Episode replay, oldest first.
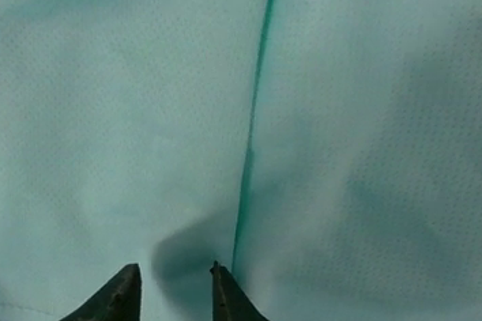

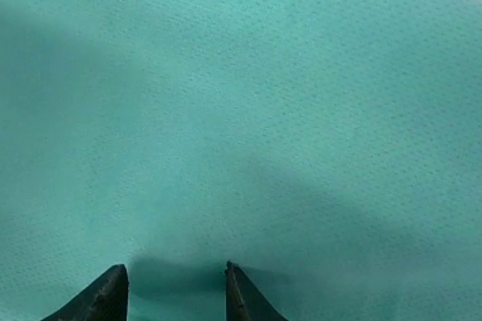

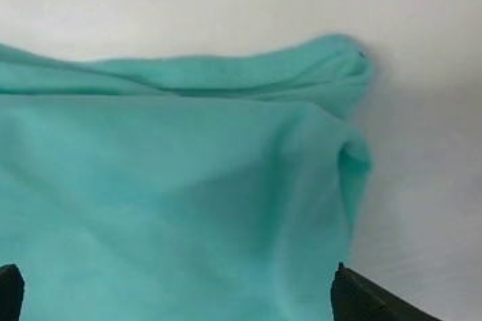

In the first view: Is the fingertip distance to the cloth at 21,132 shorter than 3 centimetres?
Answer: Nope.
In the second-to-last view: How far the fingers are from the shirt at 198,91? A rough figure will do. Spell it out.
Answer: Five centimetres.
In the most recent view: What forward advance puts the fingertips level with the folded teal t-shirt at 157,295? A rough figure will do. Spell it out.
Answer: Five centimetres.
